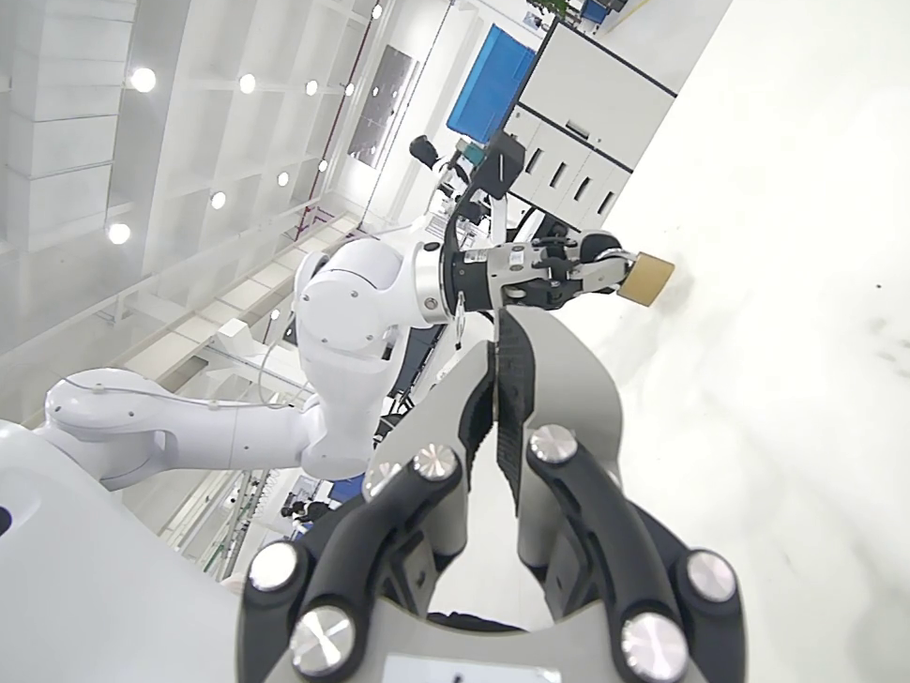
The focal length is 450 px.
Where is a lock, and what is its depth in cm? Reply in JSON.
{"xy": [648, 278], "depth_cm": 38.2}
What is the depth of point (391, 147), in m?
5.67
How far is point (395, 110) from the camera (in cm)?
561.0
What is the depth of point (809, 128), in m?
0.29
